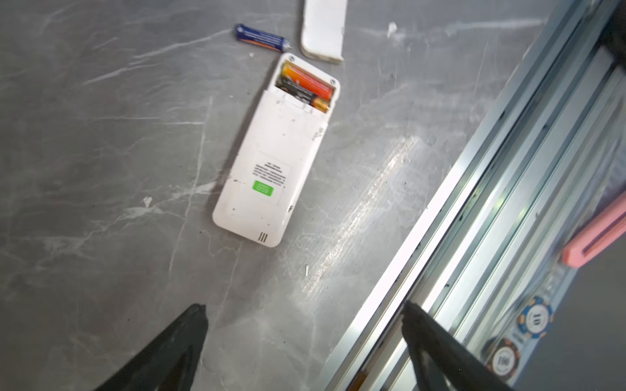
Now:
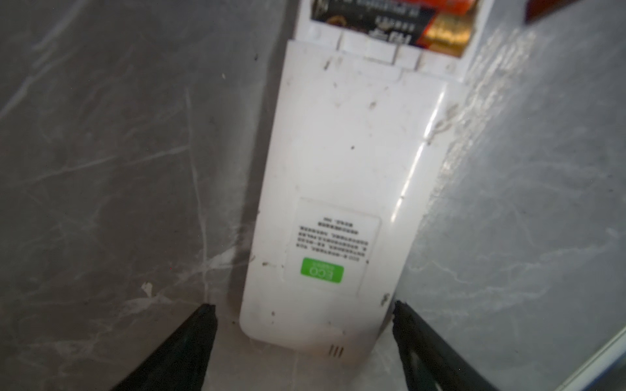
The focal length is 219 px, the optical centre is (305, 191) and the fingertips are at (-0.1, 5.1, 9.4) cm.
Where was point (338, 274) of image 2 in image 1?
[270, 191]
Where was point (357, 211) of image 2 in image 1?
[282, 162]
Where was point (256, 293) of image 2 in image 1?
[226, 197]
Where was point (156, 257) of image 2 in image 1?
[162, 180]
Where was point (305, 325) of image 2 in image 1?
[249, 218]
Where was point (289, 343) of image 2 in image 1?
[238, 230]
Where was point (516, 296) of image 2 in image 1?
[354, 229]
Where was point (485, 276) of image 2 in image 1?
[340, 217]
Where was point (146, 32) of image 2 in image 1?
[198, 68]
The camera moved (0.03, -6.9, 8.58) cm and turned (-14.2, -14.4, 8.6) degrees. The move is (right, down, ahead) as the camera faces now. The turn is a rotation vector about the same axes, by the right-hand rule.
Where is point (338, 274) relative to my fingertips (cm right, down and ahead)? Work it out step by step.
Match in image 1: (270, 191)
Lens distortion: small
Corrected for the turn = (270, 191) rotated by (14.2, 14.4, -8.6) degrees = (321, 137)
Parallax in y = 137 - 274 = -137 px
Pixels from centre = 137 - 191 = -54 px
Depth = (focal length * move down - pixels from centre * move ahead) / parallax = (219 * (-6.9) - (-54) * 8.58) / (-137) = (-1511.1 - (-463.32)) / (-137) = -1047.78 / (-137) = 7.6 cm
Right of the camera: about 1.1 cm
Down from the camera: about 2.7 cm
Offset = (right, down, depth) - fingertips = (1.1, 2.7, 7.6) - (-0.1, 5.1, 9.4) = (1.2, -2.4, -1.8) cm
Between the fingers? no
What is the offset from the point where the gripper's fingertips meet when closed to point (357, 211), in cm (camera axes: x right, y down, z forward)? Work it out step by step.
Match in image 1: (282, 162)
Lens distortion: small
Corrected for the turn = (282, 162) rotated by (14.2, 14.4, -8.6) degrees = (329, 103)
Parallax in y = 103 - 211 = -108 px
Pixels from centre = 103 - 191 = -88 px
Depth = (focal length * move down - pixels from centre * move ahead) / parallax = (219 * (-6.9) - (-88) * 8.58) / (-108) = (-1511.1 - (-755.04)) / (-108) = -756.06 / (-108) = 7.0 cm
Right of the camera = (x - centre x) * depth / focal length = (357 - 305) * 7.0 / 219 = 1.7 cm
Down from the camera = (y - centre y) * depth / focal length = (211 - 191) * 7.0 / 219 = 0.6 cm
Offset = (right, down, depth) - fingertips = (1.7, 0.6, 7.0) - (-0.1, 5.1, 9.4) = (1.8, -4.5, -2.4) cm
Between the fingers? no
